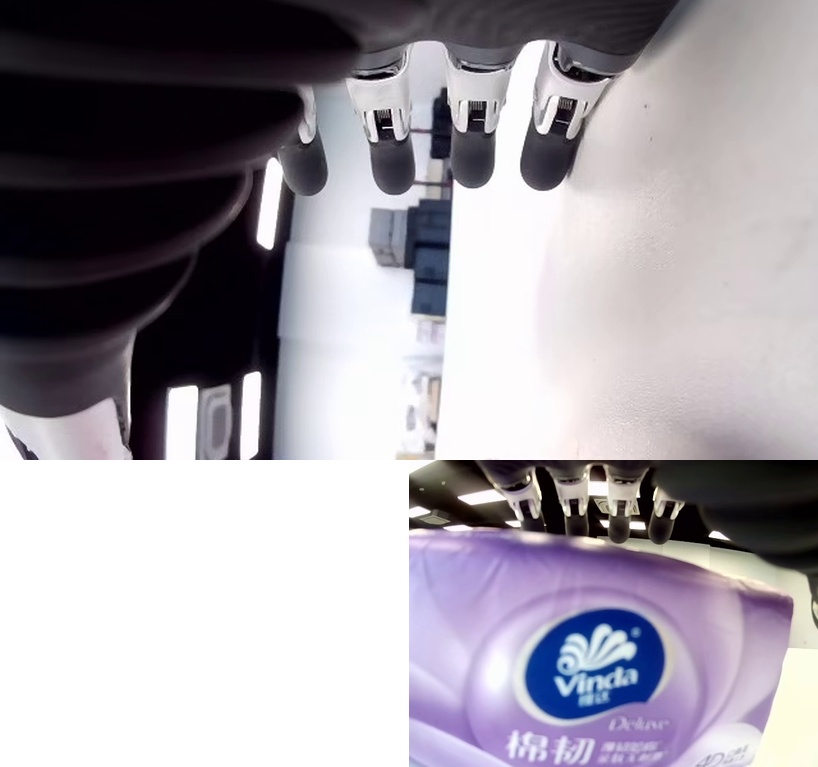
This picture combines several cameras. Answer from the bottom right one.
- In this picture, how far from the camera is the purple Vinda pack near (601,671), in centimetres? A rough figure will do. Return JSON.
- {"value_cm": 5}
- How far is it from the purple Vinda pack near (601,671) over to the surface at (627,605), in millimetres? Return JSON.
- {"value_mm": 14}
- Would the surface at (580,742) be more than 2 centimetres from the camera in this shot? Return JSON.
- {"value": true}
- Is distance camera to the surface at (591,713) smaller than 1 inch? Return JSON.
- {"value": false}
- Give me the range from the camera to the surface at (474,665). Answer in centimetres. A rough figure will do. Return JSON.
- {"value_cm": 5}
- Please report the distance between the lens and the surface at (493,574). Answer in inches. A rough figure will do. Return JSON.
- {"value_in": 2}
